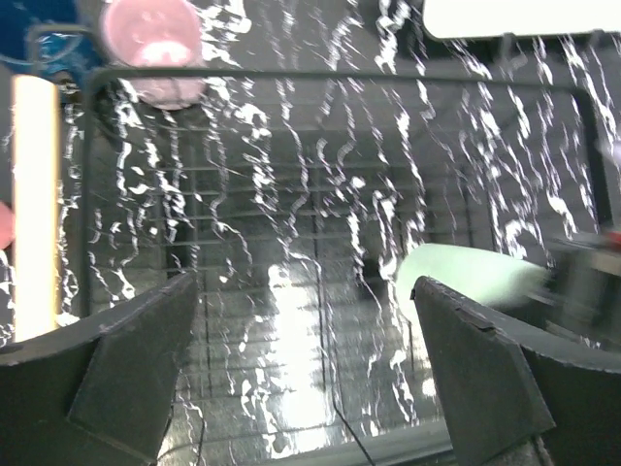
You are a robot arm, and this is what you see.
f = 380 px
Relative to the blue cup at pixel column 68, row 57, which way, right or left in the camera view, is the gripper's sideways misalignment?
Right.
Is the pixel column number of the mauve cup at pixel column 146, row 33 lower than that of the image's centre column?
Yes.
